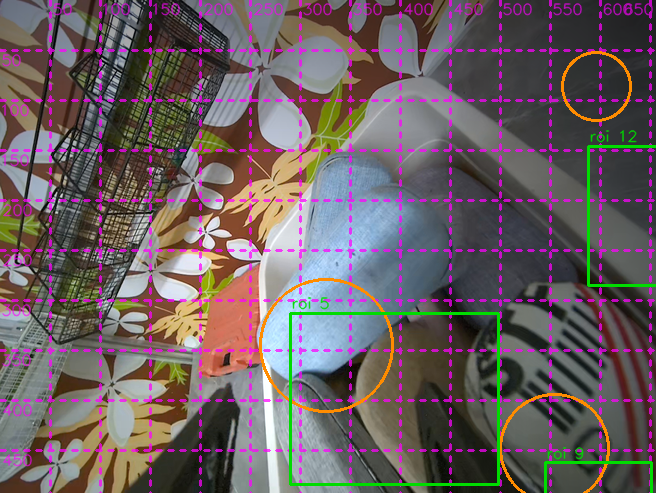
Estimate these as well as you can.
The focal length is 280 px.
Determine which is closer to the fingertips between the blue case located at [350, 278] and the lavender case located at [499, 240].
the blue case

